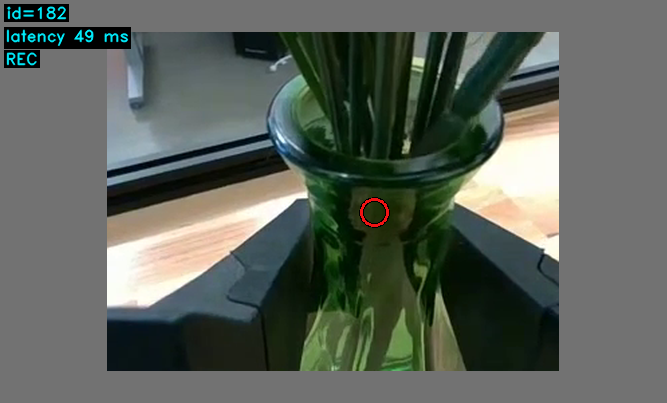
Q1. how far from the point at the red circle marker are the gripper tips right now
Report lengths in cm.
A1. Approximately 3.7 cm.

